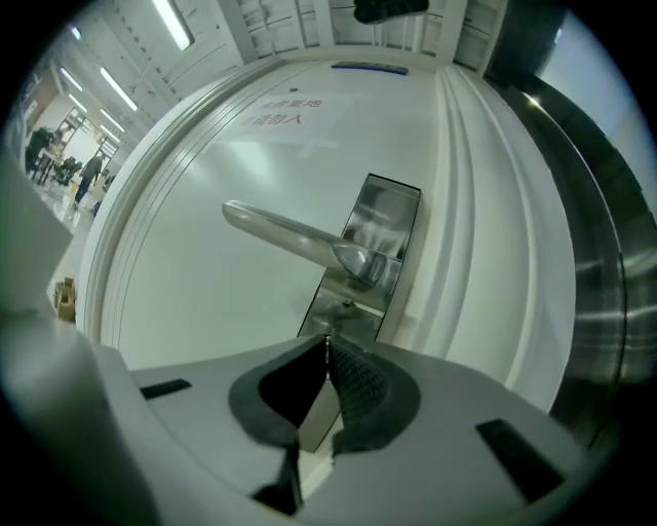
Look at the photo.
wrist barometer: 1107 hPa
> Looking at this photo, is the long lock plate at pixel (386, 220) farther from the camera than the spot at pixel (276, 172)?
no
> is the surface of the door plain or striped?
plain
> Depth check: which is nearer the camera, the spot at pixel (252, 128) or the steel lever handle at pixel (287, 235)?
steel lever handle at pixel (287, 235)
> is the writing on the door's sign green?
no, the writing on the sign is red.
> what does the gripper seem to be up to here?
opening a door
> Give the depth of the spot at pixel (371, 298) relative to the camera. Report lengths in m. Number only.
0.131
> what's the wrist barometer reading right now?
the wrist barometer reads 1107 hPa.
